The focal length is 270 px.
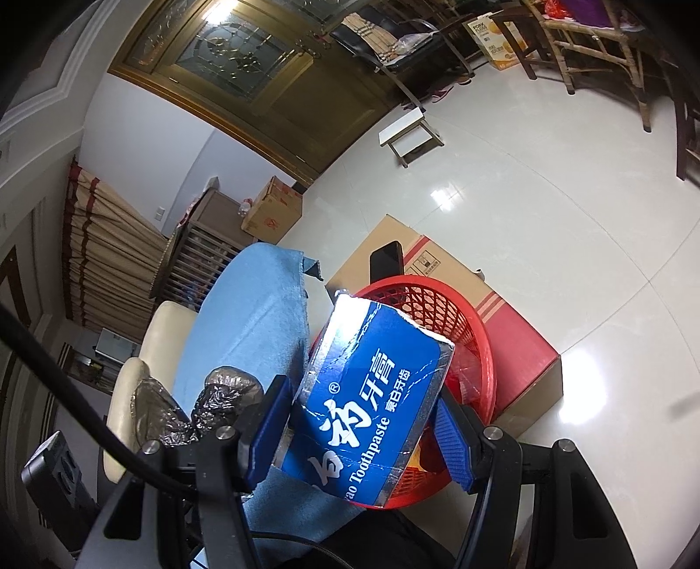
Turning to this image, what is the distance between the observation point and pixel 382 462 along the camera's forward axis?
0.10 metres

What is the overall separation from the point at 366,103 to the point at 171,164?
76.36 inches

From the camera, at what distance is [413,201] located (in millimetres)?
1219

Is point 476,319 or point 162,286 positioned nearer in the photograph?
point 476,319

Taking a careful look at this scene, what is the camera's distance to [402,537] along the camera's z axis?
0.24 meters

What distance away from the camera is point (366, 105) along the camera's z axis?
6.305 feet

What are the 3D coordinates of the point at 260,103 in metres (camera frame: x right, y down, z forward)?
(-0.817, -1.782, 1.740)

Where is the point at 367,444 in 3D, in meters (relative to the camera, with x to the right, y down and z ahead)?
(0.006, 0.057, 0.103)

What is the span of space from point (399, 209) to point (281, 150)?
61.96 inches

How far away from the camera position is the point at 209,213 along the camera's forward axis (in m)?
1.98

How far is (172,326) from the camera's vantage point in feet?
3.32

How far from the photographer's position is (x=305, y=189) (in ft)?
8.06

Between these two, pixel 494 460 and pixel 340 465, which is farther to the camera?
pixel 340 465

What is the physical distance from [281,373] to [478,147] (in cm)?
130.4

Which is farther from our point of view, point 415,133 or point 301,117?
point 301,117

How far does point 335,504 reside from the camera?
258mm

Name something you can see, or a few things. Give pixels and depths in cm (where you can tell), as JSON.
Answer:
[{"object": "blue toothpaste box", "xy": [372, 394], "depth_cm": 10.7}, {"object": "cream chair", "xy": [149, 359], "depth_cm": 86.1}, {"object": "cardboard box", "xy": [516, 350], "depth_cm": 28.4}, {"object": "red basket", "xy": [464, 324]}]

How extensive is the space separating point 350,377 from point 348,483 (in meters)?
0.05
